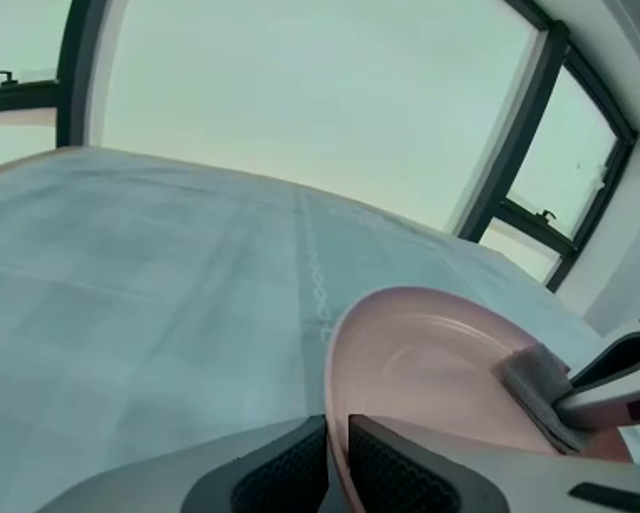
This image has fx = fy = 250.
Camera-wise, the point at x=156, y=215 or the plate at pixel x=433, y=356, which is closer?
the plate at pixel x=433, y=356
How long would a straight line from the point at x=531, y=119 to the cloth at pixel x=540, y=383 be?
45.8 in
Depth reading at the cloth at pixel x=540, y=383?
5.2 in
